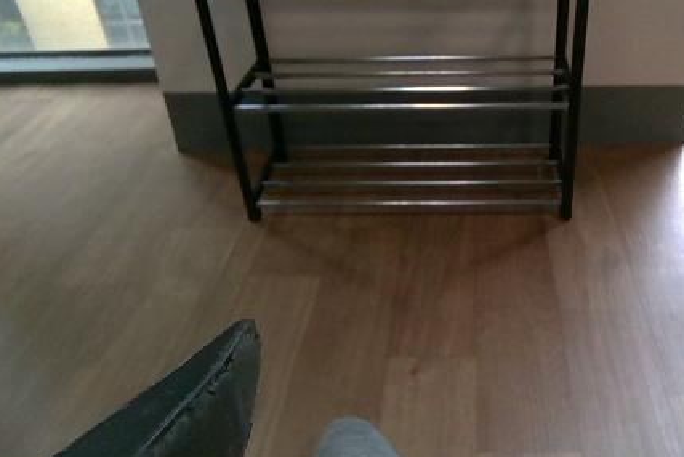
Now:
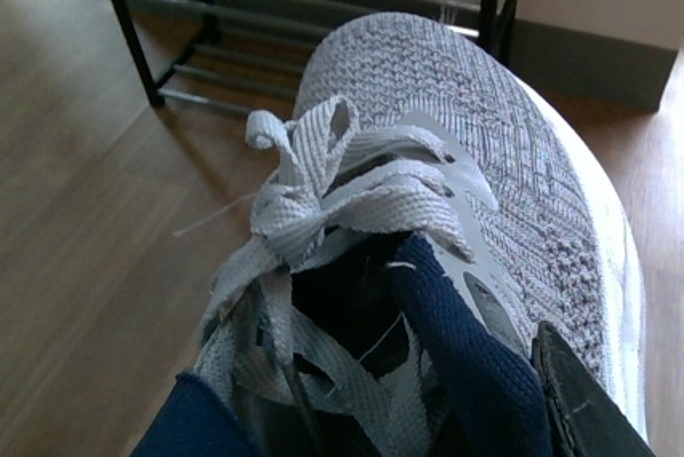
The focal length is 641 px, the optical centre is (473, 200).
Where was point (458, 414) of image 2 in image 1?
on the gripper
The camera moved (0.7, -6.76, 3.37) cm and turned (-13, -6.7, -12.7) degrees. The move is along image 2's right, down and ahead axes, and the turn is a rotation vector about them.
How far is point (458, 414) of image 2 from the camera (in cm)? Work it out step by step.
Match in image 1: it moves with the camera, so can't triangulate
Estimated depth ≈ 7.2 cm
